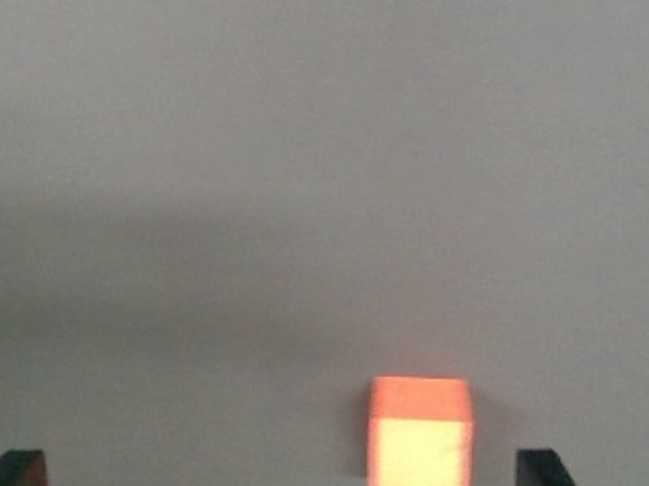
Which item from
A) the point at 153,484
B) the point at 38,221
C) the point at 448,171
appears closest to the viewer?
the point at 448,171

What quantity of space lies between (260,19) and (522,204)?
0.713ft

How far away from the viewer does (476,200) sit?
548mm

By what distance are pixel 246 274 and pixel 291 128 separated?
0.113 m

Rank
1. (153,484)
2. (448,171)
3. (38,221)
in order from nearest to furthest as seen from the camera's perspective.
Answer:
(448,171) < (38,221) < (153,484)

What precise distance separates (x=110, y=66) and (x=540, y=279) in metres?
0.334

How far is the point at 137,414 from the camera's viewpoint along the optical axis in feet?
2.052

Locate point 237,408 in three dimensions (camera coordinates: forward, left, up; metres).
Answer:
(0.615, 0.066, -0.126)

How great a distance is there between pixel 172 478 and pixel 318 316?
185mm

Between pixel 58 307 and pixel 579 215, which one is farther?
pixel 58 307

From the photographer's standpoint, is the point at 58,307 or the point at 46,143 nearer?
the point at 46,143

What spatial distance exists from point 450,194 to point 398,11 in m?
0.129

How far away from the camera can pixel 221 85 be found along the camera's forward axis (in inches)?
21.27

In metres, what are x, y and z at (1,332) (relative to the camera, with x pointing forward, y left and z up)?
(0.616, 0.250, -0.069)

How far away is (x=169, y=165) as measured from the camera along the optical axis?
22.10 inches

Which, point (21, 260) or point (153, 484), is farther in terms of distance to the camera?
point (153, 484)

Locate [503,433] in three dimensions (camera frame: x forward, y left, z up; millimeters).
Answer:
(600, -133, -141)

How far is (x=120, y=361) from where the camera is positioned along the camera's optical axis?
612 millimetres

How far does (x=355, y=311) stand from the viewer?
0.582m

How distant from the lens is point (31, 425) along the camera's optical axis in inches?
25.10

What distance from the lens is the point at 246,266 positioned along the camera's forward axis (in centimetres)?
57.9

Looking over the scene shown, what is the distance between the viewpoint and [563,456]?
0.601 meters

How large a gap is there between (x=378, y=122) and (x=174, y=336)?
222 mm
